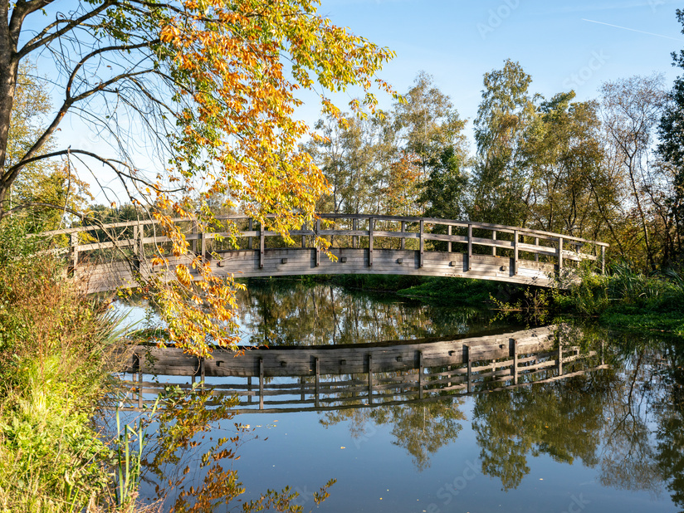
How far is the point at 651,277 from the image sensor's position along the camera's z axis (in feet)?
49.1

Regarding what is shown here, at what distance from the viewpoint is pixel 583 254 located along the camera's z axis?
52.3ft

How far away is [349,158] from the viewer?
29.8 meters

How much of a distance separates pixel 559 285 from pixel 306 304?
9.43m

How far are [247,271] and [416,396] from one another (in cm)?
641

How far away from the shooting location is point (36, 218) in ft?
29.6

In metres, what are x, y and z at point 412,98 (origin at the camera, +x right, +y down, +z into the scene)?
(3.86, -8.73, 28.39)

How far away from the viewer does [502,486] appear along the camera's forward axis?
4510 millimetres

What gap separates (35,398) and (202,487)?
1738 millimetres

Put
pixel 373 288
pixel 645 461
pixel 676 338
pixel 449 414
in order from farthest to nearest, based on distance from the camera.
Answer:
pixel 373 288, pixel 676 338, pixel 449 414, pixel 645 461

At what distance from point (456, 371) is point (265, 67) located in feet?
19.1

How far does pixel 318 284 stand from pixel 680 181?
65.5ft

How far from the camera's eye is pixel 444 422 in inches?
239

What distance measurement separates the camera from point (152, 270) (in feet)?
19.0

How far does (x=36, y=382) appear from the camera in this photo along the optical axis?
4.95 m

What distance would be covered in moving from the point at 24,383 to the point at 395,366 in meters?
5.94

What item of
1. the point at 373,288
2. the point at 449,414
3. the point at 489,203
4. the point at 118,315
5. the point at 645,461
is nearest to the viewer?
the point at 645,461

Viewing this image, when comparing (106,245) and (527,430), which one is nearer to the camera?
(527,430)

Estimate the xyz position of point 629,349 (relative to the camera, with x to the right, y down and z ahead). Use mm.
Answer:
(5578, 1810, 10055)

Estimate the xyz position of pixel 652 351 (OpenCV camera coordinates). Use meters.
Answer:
(5.89, 1.80, 9.83)

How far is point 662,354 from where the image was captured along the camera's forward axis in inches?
377

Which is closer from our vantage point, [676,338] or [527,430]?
[527,430]

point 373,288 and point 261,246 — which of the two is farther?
point 373,288
